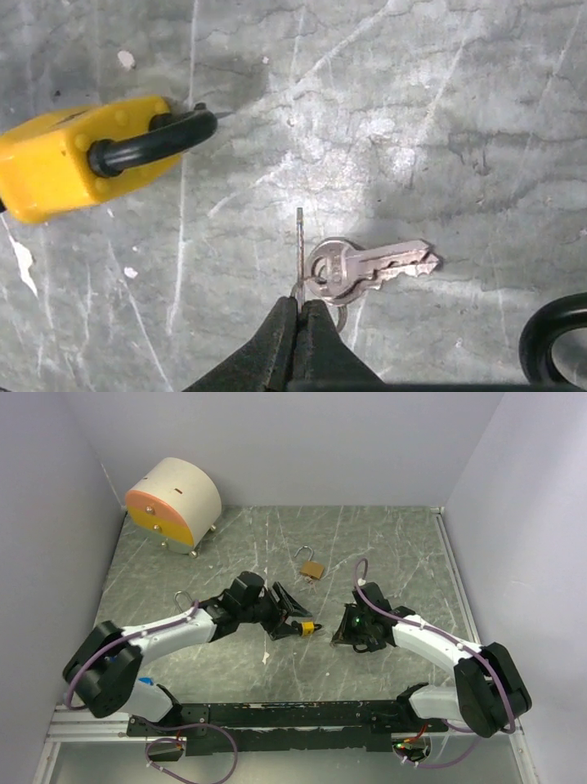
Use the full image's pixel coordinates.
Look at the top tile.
How far away along the pointing direction is the yellow padlock at 72,164 from the gripper fingertips? Round it.
1 inch
Give me the range from the camera to the thin silver key at 300,253. Round it.
7 inches
Left or right of the claw is the yellow padlock at 72,164?
Left
